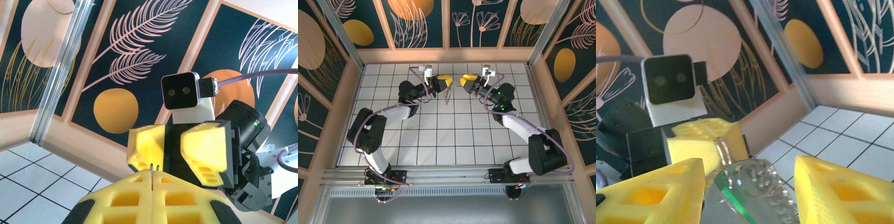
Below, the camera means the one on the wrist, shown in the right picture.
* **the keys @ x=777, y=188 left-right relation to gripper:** right
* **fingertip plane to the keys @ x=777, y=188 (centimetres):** 2
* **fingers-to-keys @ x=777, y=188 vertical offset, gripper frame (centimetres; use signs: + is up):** -4
